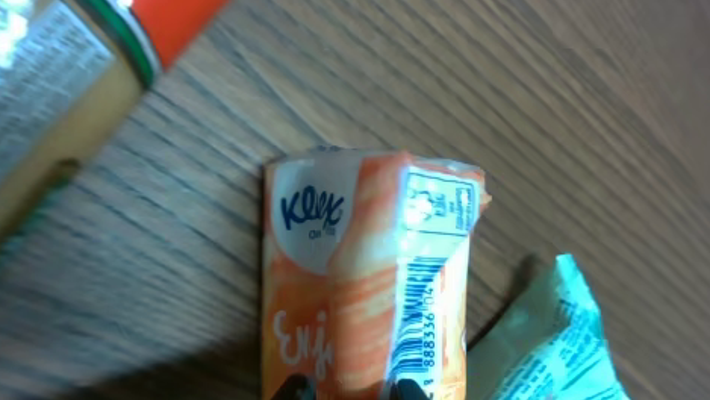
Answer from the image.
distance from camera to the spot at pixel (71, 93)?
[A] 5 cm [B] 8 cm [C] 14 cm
B
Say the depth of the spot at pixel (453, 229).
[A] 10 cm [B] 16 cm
A
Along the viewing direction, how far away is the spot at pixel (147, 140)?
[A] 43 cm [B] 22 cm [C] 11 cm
C
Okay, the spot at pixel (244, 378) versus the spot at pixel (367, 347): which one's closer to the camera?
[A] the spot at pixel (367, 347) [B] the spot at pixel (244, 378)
A
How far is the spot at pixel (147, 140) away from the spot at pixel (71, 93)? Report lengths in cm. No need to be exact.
3 cm.
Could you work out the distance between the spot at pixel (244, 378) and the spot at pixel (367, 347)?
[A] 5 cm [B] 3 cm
A
